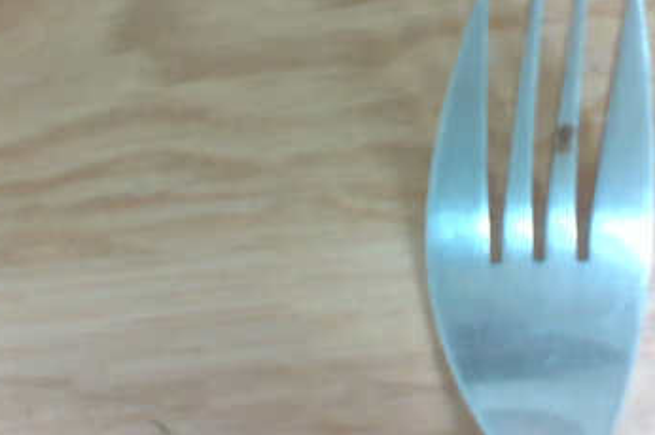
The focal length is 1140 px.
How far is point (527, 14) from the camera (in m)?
0.144
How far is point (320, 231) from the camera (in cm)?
14.3
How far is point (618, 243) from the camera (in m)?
0.143
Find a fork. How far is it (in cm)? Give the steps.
Location: (538, 331)
Opposite edges: (431, 281), (646, 285)
Span in pixels = √((646 - 431)² + (285 - 281)²) = 215 px
Real span ≈ 2.7 cm
Depth = focal length × real span / span in pixels = 1140 × 2.7 / 215 = 14.3 cm
